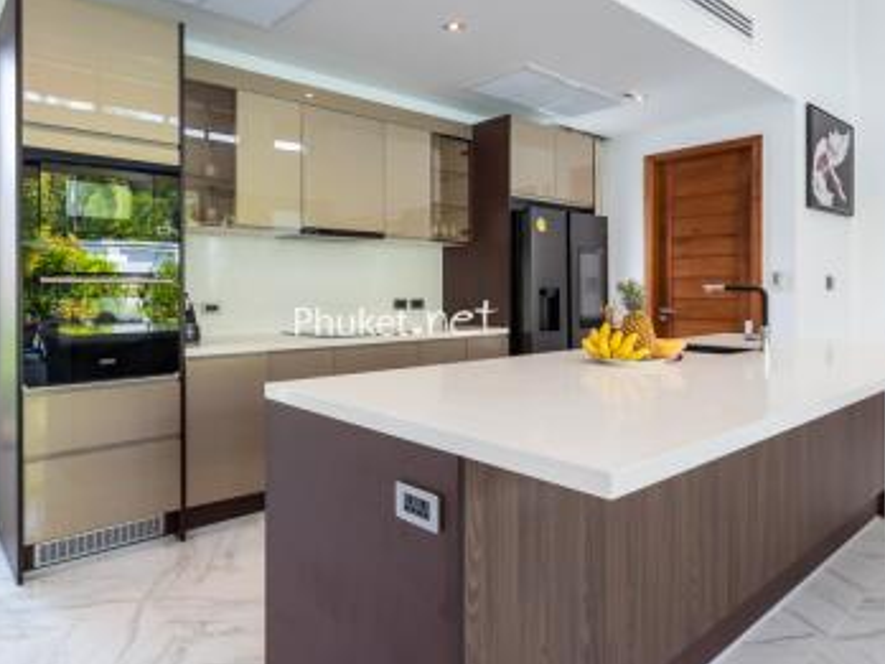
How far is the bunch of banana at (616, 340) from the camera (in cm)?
216.0
